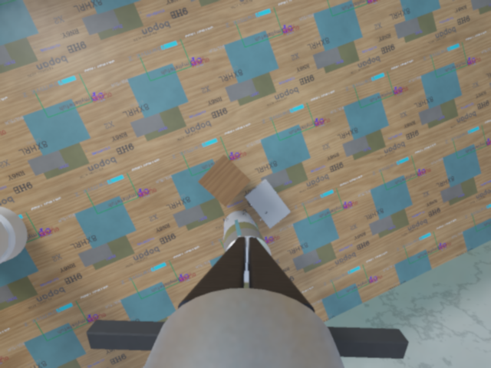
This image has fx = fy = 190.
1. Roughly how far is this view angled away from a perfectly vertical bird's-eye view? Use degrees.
8 degrees.
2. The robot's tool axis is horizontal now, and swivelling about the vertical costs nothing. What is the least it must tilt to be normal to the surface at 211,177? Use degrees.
90 degrees.
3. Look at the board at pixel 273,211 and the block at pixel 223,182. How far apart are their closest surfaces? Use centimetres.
1.8 cm.
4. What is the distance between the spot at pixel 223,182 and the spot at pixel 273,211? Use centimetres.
11.0 cm.
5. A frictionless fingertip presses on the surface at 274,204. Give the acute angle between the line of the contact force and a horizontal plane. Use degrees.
90 degrees.
